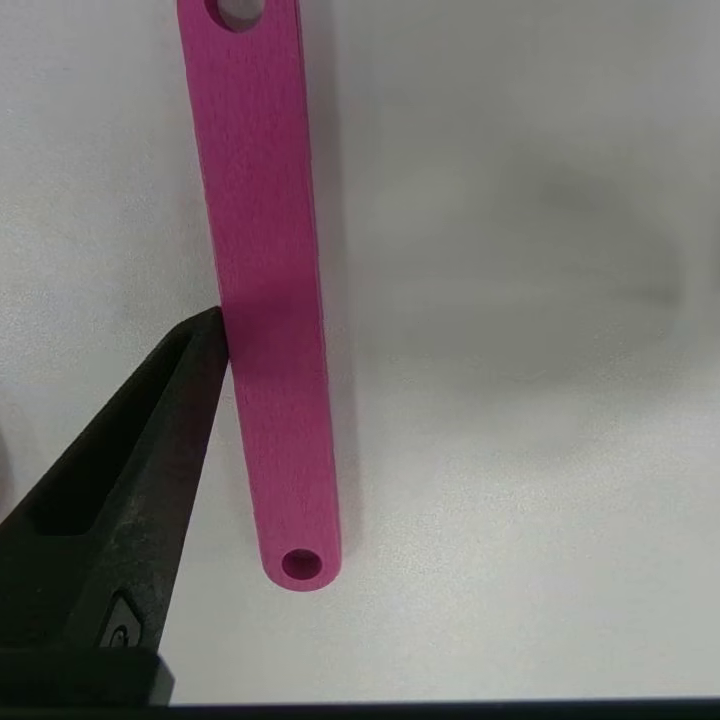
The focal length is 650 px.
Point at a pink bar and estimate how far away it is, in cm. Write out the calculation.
Pixel: (267, 300)
Edge pixels: (220, 297), (320, 288)
Size in pixels = √((320 − 220)² + (297 − 288)²) = 100 px
Actual size ≈ 1.9 cm
Distance from the camera = focal length × actual size ÷ size in pixels = 650 × 1.9 ÷ 100 = 12.3 cm
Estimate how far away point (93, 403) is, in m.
0.134
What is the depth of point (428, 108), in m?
0.114
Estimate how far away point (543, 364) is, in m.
0.136
